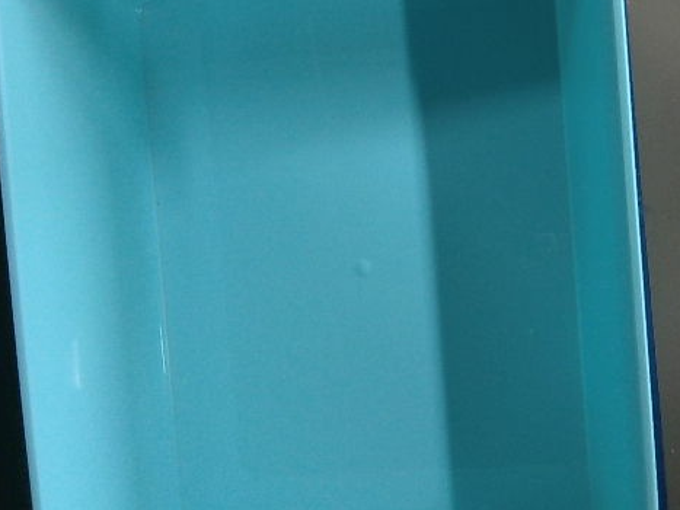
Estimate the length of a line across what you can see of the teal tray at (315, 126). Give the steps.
True size ≈ 24.7 cm
Opposite edges: (7, 232), (634, 184)
Size in pixels = √((634 − 7)² + (232 − 184)²) = 629 px
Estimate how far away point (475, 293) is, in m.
0.356
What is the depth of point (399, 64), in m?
0.354
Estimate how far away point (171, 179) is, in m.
0.362
